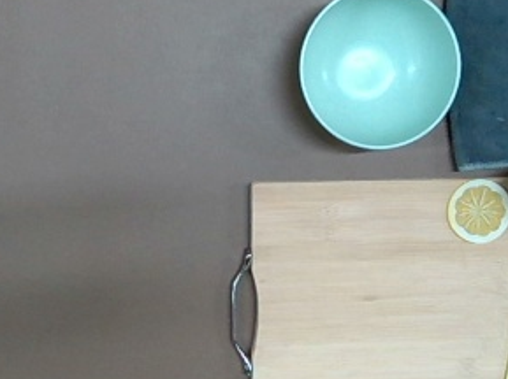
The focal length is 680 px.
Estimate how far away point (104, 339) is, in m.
0.615
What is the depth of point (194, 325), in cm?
61.7
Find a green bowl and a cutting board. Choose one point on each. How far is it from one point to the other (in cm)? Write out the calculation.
Green bowl: pixel (380, 55), depth ≈ 59.2 cm
Cutting board: pixel (384, 313), depth ≈ 61.7 cm
Offset across the image ≈ 23.0 cm
Depth offset = 61.7 − 59.2 = 2.5 cm
Straight-line distance = √(offset across the image² + depth offset²) = √(23.0² + 2.5²) = 23.1 cm
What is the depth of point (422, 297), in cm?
61.7
